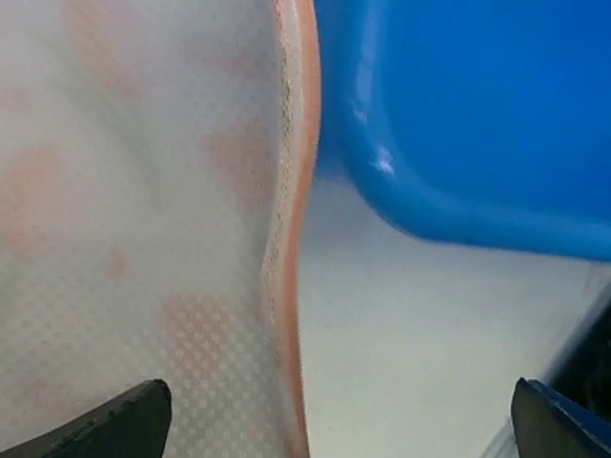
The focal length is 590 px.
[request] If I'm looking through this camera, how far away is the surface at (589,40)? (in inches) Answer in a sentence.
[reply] The surface at (589,40) appears at a camera distance of 16.2 in.
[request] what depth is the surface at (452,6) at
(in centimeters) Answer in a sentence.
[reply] In camera coordinates, the surface at (452,6) has a depth of 33.9 cm.
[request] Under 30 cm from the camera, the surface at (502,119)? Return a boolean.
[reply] False
